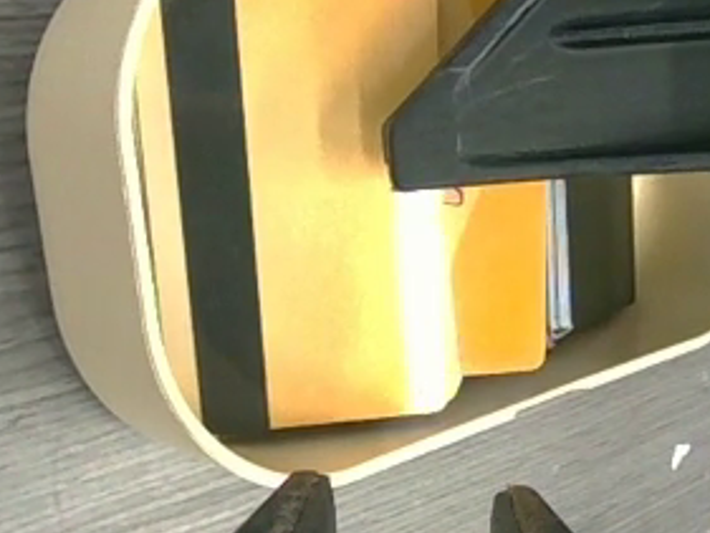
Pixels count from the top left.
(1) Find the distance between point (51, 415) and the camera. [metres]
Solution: Close to 0.208 metres.
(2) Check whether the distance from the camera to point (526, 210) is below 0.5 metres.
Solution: yes
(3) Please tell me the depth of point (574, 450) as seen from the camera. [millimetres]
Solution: Estimated at 312 millimetres.
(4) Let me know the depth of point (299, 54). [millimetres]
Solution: About 198 millimetres from the camera.
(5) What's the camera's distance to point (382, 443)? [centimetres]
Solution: Point (382, 443) sits about 20.9 centimetres away.
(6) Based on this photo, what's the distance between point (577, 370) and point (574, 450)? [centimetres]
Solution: Somewhere around 7.2 centimetres.
